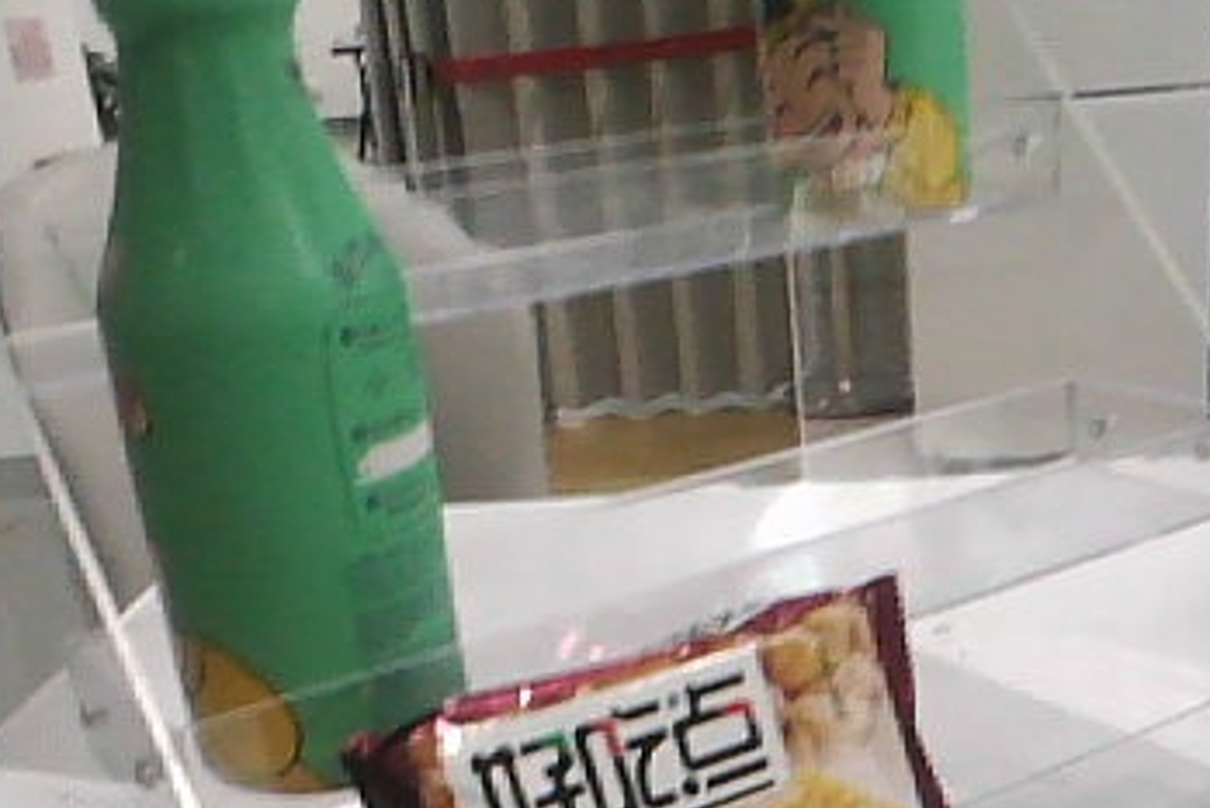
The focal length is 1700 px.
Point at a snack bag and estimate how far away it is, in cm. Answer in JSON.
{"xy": [733, 775], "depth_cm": 38.4}
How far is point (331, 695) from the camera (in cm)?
37.4
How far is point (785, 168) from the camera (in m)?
0.512
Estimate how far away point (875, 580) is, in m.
0.418
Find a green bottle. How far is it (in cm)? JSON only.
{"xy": [254, 310], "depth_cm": 34.7}
